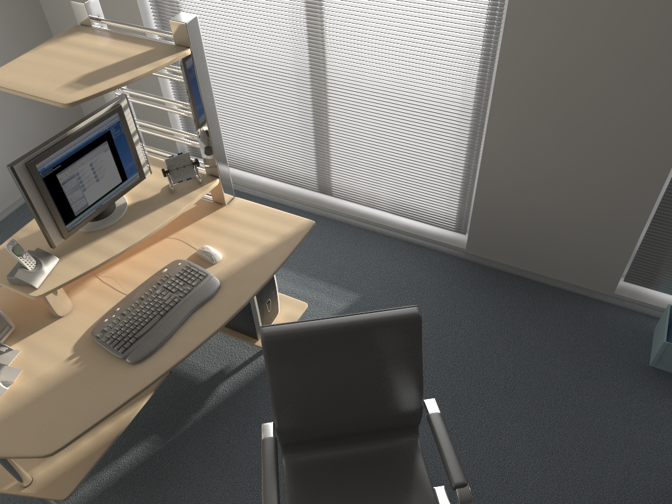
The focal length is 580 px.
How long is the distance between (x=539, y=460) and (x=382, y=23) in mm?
2067

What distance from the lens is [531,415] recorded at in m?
2.63

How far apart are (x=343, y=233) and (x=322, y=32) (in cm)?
117

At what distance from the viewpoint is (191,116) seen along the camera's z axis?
2.37 m

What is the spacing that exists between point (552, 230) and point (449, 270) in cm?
60

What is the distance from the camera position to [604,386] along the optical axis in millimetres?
2721

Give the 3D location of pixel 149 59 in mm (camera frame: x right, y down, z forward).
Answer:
(-651, -673, 2035)

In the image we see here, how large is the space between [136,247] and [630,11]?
2138mm

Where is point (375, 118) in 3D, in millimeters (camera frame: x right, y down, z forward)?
(207, -707, 3081)

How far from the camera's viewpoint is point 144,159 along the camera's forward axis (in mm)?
2393

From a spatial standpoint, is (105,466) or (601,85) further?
(105,466)

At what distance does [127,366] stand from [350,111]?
1794 mm

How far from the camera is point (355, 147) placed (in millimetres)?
3278

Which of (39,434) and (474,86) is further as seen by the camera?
(474,86)

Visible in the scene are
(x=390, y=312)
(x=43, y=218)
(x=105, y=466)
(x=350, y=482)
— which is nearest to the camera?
(x=390, y=312)

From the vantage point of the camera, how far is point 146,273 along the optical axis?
2333 mm

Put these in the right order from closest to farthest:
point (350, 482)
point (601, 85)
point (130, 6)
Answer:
point (350, 482) → point (601, 85) → point (130, 6)

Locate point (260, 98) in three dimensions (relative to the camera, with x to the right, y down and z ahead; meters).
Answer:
(-0.43, -0.89, 3.35)

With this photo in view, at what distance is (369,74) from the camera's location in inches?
115

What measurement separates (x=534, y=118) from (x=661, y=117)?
1.64 ft

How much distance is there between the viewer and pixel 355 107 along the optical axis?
10.1ft

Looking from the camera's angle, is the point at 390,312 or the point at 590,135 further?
the point at 590,135

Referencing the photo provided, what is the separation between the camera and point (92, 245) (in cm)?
223
